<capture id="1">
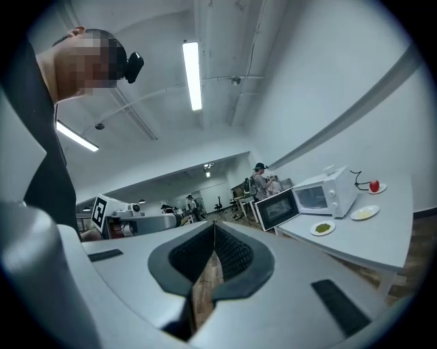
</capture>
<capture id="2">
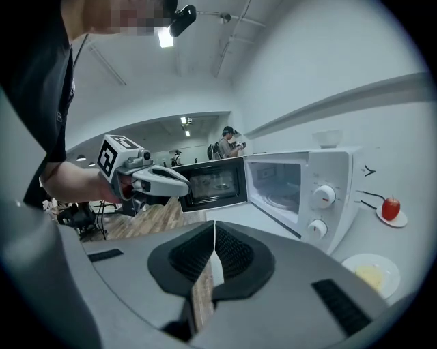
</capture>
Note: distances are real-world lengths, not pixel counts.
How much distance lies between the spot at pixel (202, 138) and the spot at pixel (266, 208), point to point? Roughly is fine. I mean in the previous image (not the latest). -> 9 feet
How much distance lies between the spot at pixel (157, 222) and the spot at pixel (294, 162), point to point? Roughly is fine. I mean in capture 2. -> 8 feet
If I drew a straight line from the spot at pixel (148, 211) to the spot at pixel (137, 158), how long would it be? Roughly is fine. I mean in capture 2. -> 10 feet
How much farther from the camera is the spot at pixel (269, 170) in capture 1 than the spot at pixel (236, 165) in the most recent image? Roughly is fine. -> 8 feet
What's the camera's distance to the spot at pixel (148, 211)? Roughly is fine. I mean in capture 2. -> 8 feet
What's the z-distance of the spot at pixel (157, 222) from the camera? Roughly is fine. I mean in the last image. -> 6 feet
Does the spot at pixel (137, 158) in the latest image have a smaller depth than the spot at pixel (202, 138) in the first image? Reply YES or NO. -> YES
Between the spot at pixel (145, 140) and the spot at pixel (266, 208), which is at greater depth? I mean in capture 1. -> the spot at pixel (145, 140)
